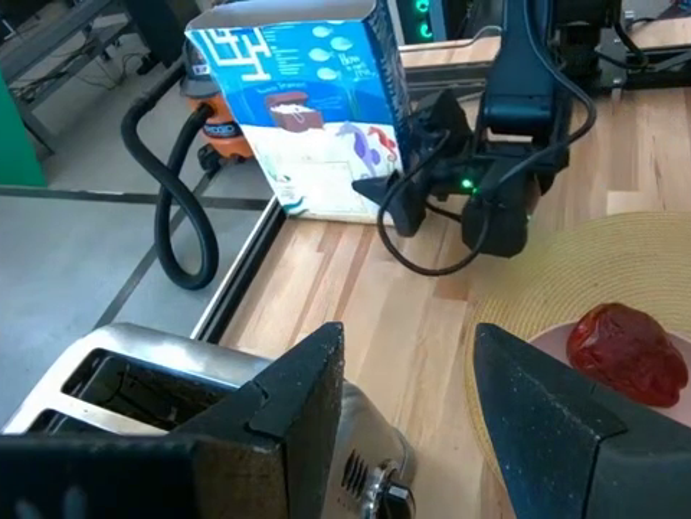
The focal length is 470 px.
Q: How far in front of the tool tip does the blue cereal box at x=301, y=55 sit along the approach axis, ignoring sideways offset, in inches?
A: approximately 15.8 in
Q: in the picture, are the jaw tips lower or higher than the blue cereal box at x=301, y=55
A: lower
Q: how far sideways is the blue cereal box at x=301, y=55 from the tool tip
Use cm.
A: 8.2 cm to the left
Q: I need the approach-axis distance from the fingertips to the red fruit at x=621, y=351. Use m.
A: approximately 0.212 m
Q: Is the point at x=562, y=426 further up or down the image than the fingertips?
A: down
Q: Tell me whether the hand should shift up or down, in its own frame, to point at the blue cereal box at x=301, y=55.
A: up
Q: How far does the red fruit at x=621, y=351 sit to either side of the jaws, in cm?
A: 17.7 cm to the right
